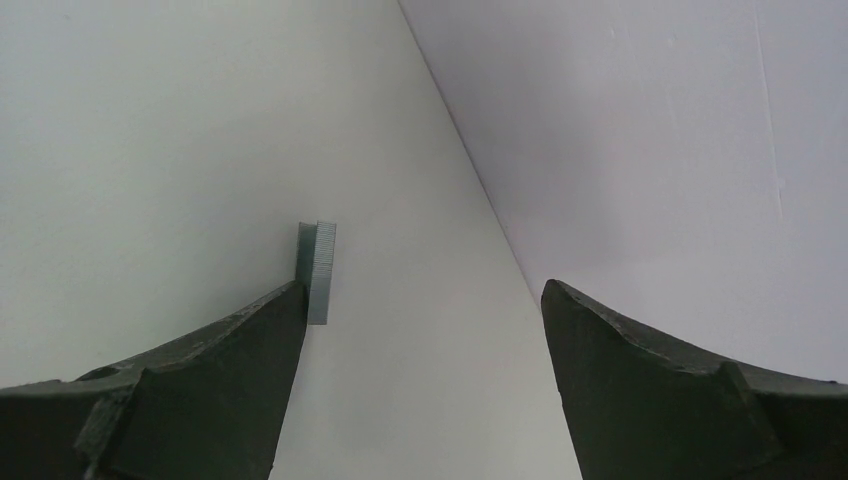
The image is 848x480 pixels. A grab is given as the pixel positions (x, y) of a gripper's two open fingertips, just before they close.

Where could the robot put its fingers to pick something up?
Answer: [[272, 272], [344, 274]]

